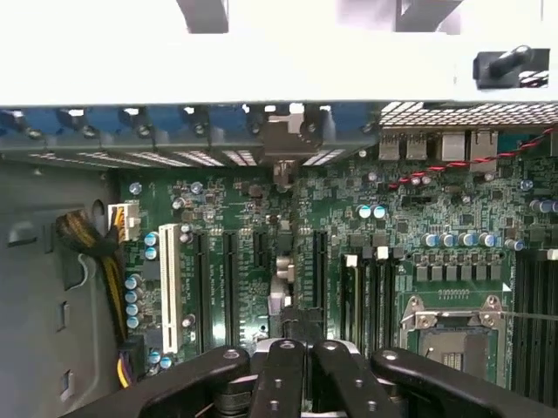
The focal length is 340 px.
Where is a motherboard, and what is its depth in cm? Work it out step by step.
Position in the image: (402, 252)
Edge pixels: (125, 247), (515, 261)
Size in pixels = √((515 − 125)² + (261 − 247)²) = 390 px
Actual size ≈ 27.3 cm
Depth = focal length × actual size ÷ size in pixels = 340 × 27.3 ÷ 390 = 23.8 cm
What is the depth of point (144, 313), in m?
0.237
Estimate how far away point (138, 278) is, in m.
0.235
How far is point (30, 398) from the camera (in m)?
0.155
